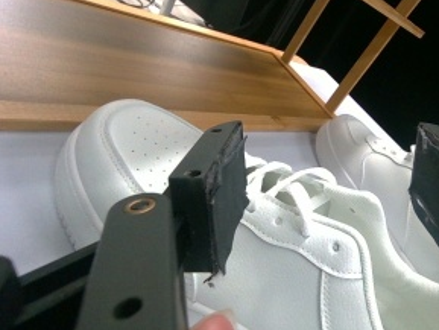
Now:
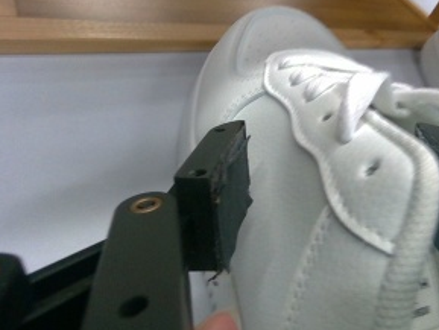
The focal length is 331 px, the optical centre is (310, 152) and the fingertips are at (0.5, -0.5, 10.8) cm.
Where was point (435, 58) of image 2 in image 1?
[325, 143]
